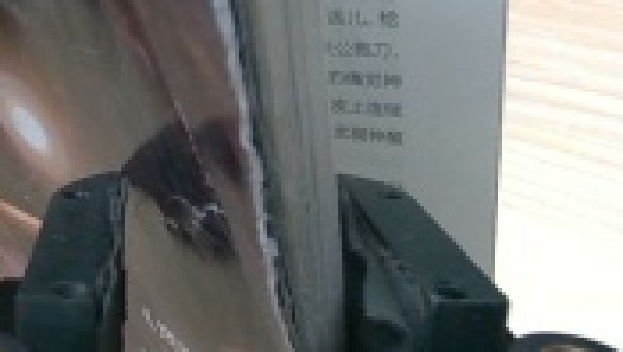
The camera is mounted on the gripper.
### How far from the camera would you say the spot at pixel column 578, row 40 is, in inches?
Approx. 14.6in

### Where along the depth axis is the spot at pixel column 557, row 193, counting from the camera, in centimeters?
Approx. 30.8cm

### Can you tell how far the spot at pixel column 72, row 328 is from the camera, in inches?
Approx. 2.6in

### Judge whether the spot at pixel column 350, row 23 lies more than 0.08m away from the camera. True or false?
True

